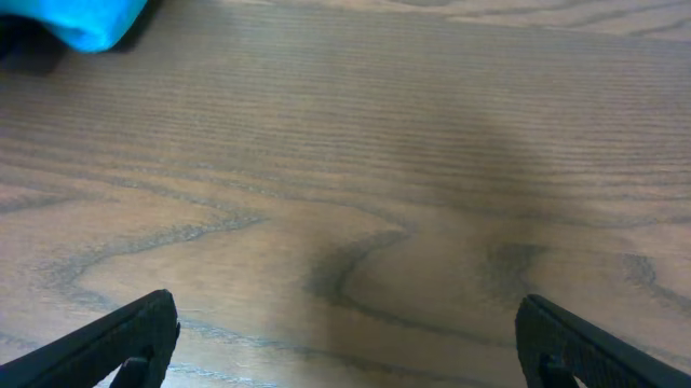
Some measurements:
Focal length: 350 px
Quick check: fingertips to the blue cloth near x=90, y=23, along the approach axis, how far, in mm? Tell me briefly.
Around 174 mm forward.
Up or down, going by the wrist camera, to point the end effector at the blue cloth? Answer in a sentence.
Go up to aim at the blue cloth.
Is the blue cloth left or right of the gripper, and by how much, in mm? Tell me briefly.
About 163 mm to the left.
